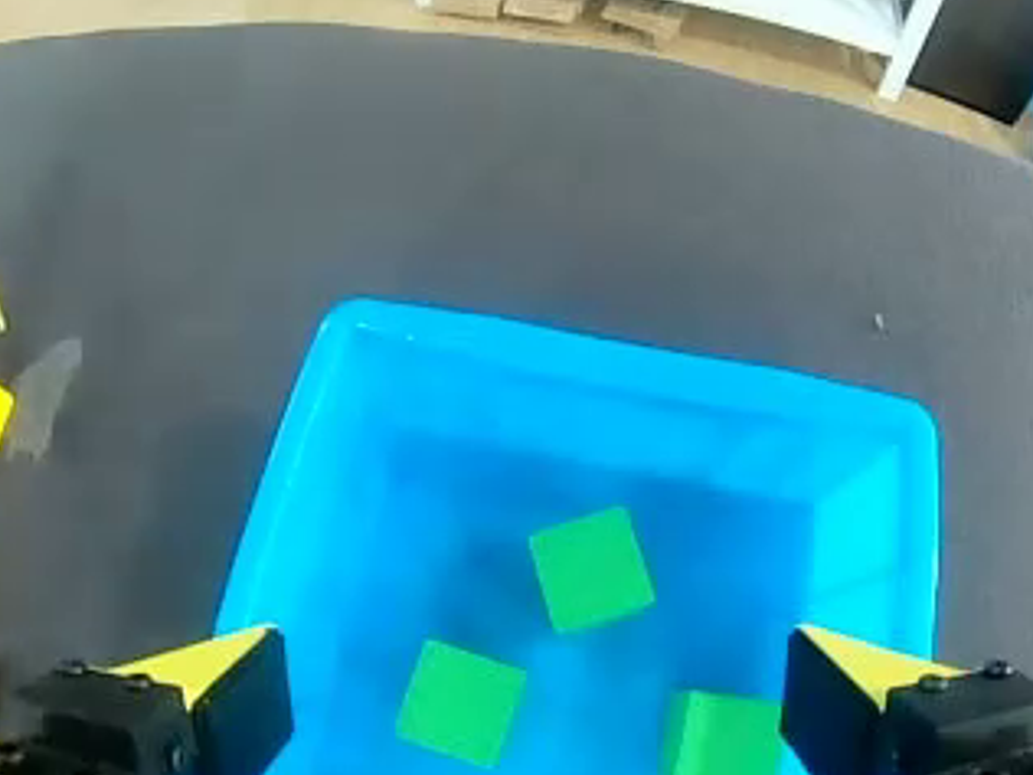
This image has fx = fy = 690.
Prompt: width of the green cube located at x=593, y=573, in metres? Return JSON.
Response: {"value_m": 0.029}

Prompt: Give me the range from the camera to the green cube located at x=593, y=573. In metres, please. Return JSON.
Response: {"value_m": 0.186}

